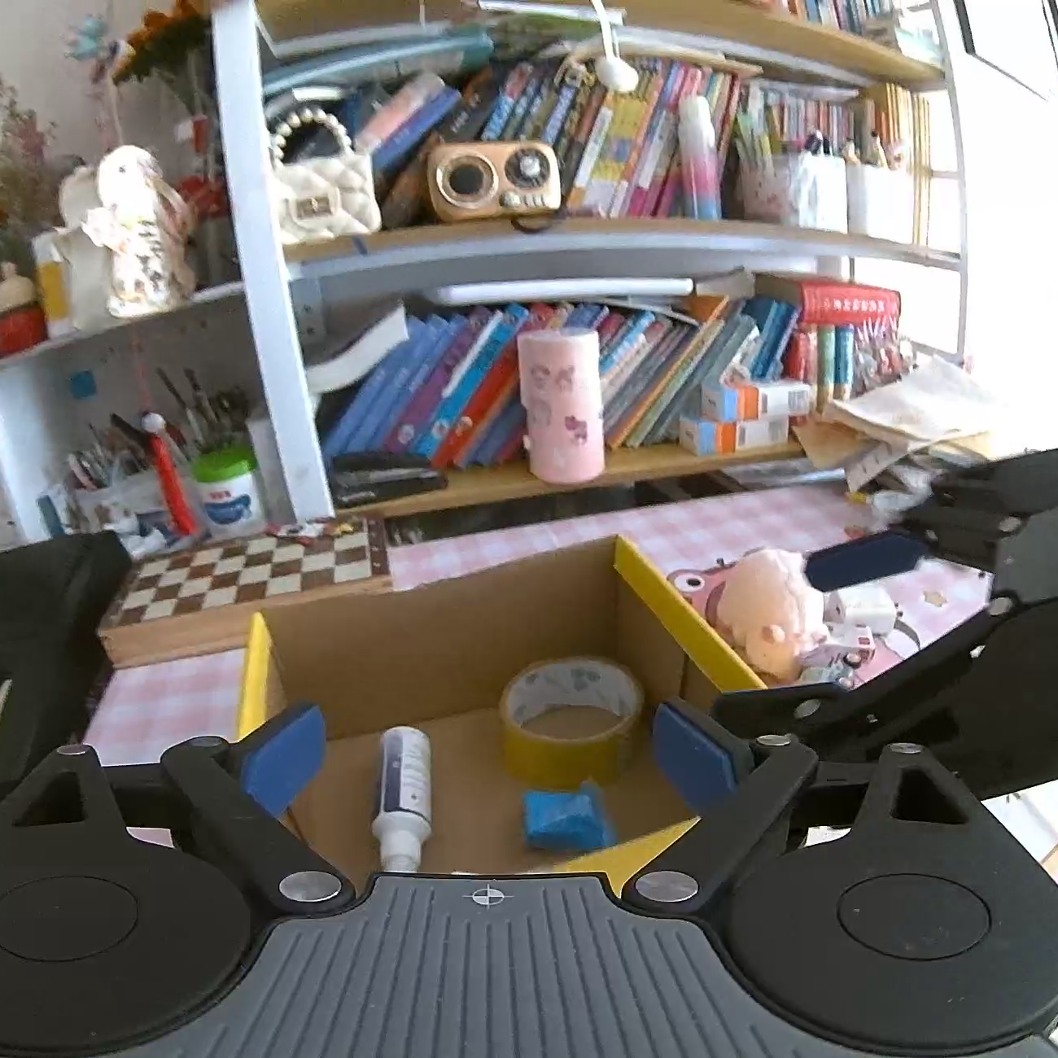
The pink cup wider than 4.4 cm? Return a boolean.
True
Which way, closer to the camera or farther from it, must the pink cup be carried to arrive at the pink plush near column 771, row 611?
Closer
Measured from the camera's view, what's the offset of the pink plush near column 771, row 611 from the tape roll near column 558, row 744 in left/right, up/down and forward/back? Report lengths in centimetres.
Right by 15.6 cm, then up by 6.8 cm, then forward by 6.0 cm
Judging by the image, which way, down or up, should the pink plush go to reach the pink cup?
Up
